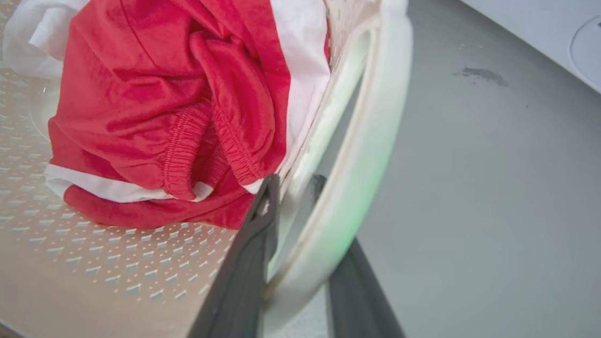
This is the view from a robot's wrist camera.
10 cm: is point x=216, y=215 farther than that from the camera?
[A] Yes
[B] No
[A] Yes
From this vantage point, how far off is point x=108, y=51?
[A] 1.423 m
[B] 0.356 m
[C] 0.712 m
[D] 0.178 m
[D] 0.178 m
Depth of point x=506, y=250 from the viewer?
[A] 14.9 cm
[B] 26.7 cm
[B] 26.7 cm
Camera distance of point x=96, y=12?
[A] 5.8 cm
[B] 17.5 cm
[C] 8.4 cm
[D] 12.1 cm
[B] 17.5 cm
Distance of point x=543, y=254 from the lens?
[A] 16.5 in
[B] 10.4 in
[B] 10.4 in
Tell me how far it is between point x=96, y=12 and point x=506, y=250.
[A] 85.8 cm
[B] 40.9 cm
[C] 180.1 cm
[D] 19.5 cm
[B] 40.9 cm
